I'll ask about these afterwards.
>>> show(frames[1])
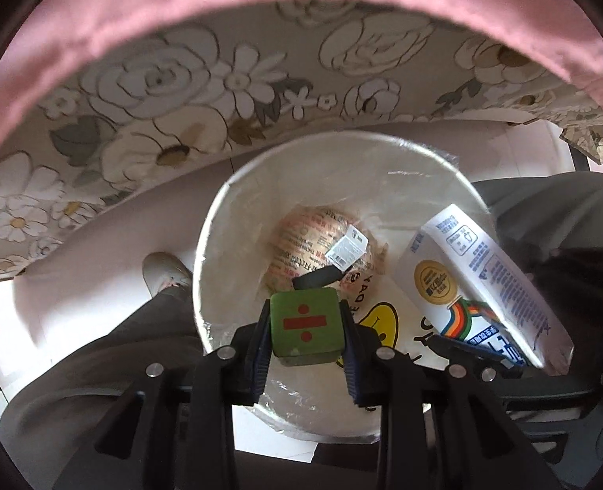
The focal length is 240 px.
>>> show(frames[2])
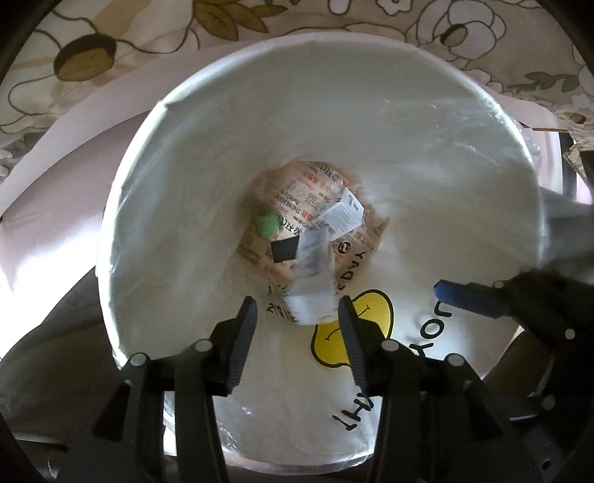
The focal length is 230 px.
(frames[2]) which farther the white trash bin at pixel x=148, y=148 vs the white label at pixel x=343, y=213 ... The white label
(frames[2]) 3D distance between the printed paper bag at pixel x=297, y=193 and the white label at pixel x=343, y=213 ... 8 cm
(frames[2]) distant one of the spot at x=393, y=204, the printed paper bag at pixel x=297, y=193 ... The printed paper bag at pixel x=297, y=193
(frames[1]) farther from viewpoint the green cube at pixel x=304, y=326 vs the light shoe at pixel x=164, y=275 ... The light shoe
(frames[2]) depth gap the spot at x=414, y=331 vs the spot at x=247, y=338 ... 10 cm
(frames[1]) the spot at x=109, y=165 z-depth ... 10 cm
